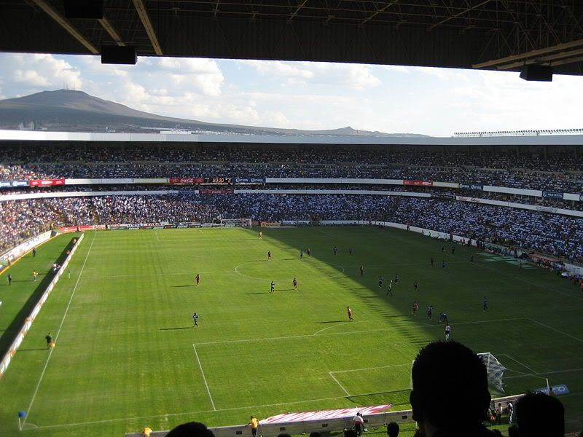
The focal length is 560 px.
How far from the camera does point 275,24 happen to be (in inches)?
689

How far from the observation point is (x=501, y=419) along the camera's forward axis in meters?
22.0

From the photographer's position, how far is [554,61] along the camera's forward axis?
60.2ft

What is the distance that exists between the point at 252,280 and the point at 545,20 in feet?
110

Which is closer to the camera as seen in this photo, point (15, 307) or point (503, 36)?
point (503, 36)

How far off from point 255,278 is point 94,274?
1355 cm

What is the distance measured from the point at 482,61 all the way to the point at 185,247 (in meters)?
47.7

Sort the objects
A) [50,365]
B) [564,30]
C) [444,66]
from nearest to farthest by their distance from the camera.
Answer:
1. [564,30]
2. [444,66]
3. [50,365]

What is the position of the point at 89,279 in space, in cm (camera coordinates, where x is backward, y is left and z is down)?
(-4550, 1636, 492)

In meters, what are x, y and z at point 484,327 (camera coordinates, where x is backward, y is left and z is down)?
(-34.25, -11.74, 6.64)

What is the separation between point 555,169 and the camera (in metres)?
73.2

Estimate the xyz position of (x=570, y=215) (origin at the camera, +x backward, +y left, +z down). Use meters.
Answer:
(-61.53, -30.58, -0.36)

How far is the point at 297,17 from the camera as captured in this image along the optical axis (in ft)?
56.6

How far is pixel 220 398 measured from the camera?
23.7 meters

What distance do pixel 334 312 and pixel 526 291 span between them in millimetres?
17048

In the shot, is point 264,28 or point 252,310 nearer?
point 264,28

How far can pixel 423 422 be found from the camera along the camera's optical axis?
353 cm

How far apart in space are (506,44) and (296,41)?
6.83 metres

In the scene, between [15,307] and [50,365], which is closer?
[50,365]

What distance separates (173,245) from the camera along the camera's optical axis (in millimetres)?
63625

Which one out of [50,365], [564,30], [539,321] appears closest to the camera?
[564,30]

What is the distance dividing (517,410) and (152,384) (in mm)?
22897

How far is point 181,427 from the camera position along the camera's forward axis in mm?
3625
